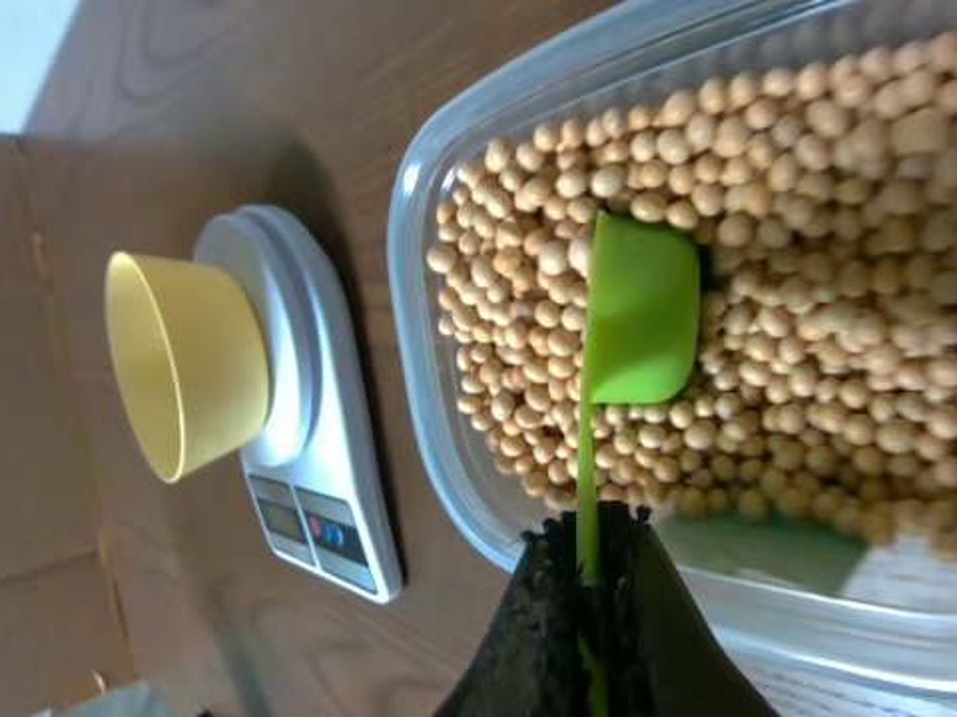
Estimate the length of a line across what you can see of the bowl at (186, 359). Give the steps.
Real size ≈ 10.1 cm
Edges: (159, 258), (219, 456)
Apparent size = sqrt((219 - 159)^2 + (456 - 258)^2) = 207 px
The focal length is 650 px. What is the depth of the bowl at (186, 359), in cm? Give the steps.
Depth = focal length * real size / apparent size = 650 * 10.1 / 207 = 31.7 cm
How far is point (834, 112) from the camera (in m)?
0.117
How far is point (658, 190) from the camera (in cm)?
14.0
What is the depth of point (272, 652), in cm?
52.5
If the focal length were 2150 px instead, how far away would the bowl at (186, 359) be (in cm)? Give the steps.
Depth = focal length * real size / apparent size = 2150 * 10.1 / 207 = 104.9 cm
